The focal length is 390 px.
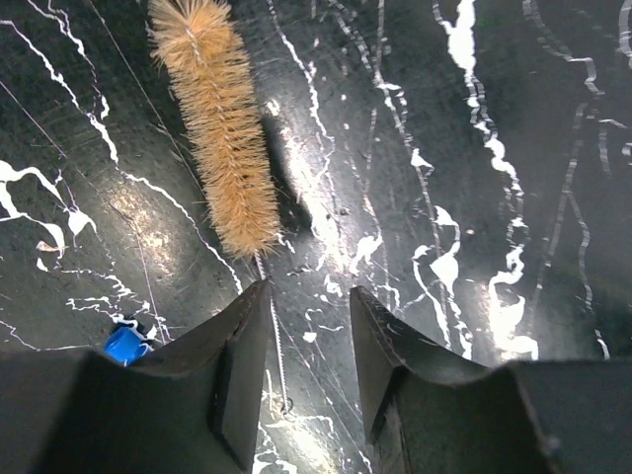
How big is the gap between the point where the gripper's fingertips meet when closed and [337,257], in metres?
0.04

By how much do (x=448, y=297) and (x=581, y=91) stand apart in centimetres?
12.0

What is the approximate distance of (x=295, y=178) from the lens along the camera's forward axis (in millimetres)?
166

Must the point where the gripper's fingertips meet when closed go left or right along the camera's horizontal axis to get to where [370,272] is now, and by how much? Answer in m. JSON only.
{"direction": "right", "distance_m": 0.029}

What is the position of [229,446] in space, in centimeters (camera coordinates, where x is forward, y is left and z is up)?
(7.6, 1.7, -4.1)

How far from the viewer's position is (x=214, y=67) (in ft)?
0.42

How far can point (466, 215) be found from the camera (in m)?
0.19

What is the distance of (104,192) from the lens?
0.15m

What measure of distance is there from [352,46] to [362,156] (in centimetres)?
4.4

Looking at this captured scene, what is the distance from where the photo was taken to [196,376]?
0.183 ft

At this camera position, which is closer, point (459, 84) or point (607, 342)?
point (459, 84)

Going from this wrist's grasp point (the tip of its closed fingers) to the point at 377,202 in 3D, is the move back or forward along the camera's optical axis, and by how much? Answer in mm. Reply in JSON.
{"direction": "forward", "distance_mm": 30}

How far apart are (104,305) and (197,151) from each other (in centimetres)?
8.1

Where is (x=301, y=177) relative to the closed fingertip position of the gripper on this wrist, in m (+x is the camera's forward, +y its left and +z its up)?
(0.017, 0.005, 0.047)

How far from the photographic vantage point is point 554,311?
0.775ft

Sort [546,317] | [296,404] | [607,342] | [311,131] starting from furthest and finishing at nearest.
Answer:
1. [607,342]
2. [546,317]
3. [296,404]
4. [311,131]

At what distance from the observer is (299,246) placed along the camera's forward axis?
178 millimetres

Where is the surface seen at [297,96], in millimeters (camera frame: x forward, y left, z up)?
(153, 8, 58)

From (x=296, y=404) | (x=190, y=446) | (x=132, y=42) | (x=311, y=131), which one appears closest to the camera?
(x=190, y=446)

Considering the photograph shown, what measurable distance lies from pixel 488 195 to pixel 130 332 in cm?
18.1

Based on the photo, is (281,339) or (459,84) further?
(281,339)

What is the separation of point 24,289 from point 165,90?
0.329 ft

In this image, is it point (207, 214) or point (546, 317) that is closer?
point (207, 214)

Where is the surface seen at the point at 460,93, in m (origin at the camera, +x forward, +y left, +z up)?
(0.169, -0.063, 0.065)

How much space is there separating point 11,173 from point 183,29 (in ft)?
0.27

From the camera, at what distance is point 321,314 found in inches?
7.70

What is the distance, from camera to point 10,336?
0.16 meters
